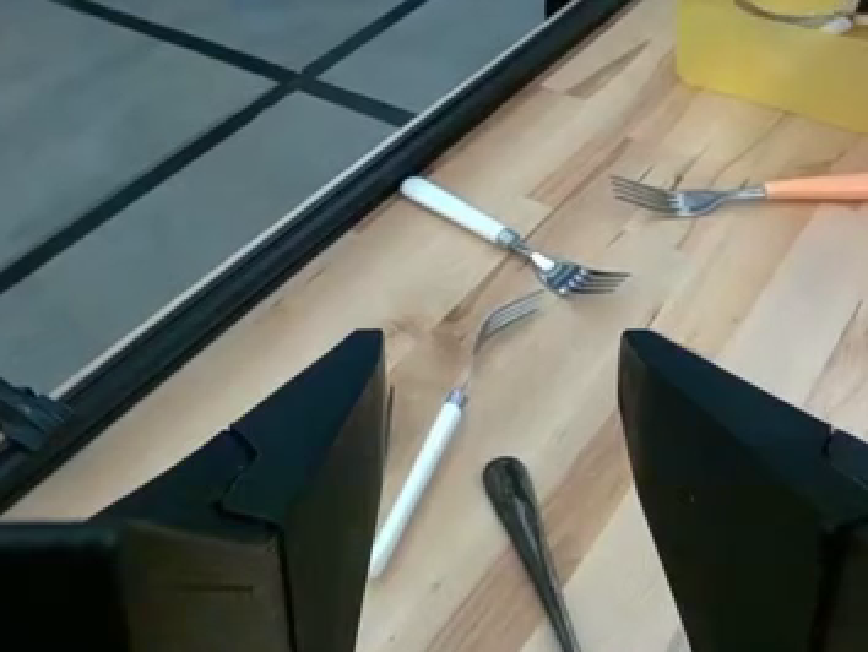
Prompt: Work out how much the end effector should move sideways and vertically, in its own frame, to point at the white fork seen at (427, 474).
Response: 12 millimetres left; 173 millimetres down.

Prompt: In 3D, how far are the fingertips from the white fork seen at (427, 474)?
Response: 267 millimetres.

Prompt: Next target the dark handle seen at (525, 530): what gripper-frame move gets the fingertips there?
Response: 29 millimetres right; 177 millimetres down; 172 millimetres forward.

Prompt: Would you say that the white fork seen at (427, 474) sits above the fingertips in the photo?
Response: No.

